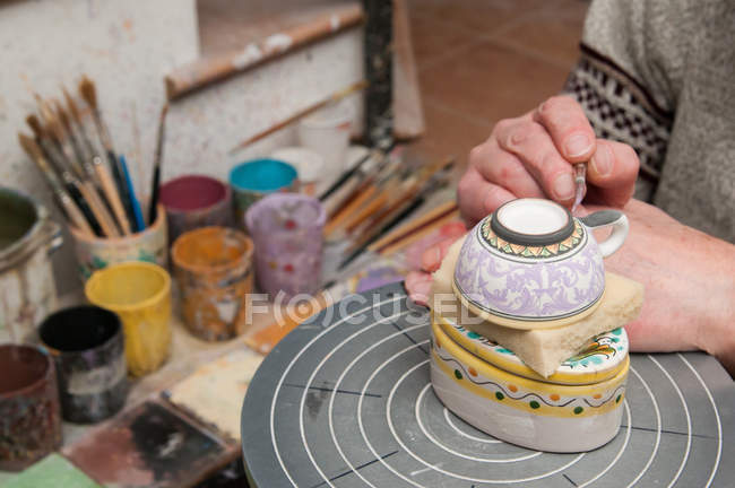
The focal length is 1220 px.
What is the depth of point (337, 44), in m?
1.37
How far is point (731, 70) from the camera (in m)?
0.80
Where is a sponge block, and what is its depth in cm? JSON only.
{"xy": [541, 340], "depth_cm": 60.2}
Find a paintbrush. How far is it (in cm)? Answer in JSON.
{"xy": [101, 166], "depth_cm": 106.7}
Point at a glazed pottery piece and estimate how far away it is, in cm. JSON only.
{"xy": [527, 401], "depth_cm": 61.9}
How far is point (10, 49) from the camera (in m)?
1.03
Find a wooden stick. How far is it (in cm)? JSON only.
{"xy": [301, 114], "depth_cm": 134.3}
